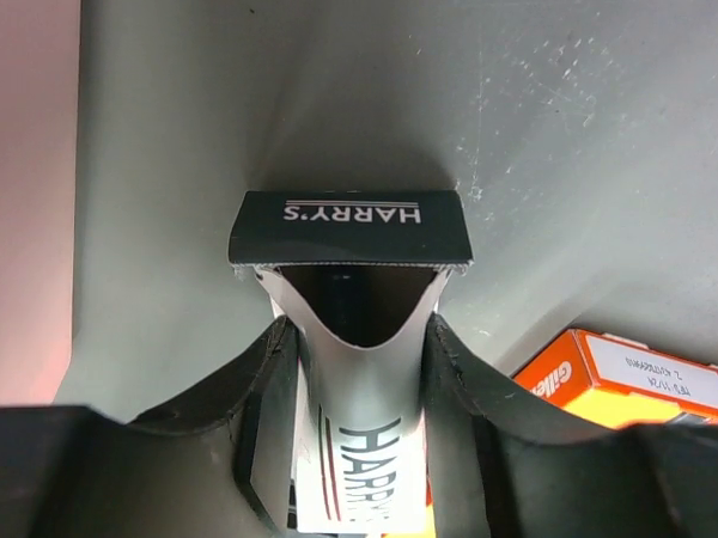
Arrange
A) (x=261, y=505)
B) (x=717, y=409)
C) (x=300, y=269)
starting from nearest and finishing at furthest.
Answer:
(x=261, y=505) → (x=300, y=269) → (x=717, y=409)

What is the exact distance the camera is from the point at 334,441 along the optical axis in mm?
127

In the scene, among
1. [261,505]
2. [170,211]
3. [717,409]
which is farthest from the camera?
[717,409]

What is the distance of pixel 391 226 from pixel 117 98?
7.0 cm

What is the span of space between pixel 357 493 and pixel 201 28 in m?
0.124

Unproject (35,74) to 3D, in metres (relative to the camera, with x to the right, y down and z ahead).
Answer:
(-0.057, -0.034, 0.081)

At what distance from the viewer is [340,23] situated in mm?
94

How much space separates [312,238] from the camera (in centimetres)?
10.6

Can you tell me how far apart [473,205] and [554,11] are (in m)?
0.049

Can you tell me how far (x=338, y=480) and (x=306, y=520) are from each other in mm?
22

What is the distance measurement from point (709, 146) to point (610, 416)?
0.295 feet

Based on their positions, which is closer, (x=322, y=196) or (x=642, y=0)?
(x=642, y=0)

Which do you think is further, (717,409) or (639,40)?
(717,409)

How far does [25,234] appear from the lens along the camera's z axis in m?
0.098

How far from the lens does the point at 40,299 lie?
122mm

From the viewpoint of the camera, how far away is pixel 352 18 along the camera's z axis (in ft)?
0.308

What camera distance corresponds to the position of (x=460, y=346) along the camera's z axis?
0.373 feet

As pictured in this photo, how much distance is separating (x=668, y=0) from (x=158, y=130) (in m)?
0.113

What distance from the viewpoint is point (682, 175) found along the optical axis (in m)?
0.118

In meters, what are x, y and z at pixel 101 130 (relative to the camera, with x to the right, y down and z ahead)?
(-0.063, -0.034, 0.113)

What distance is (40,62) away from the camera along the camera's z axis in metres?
0.081

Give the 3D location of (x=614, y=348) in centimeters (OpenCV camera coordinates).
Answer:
(8.7, 2.7, 15.8)

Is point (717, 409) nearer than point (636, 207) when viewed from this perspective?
No
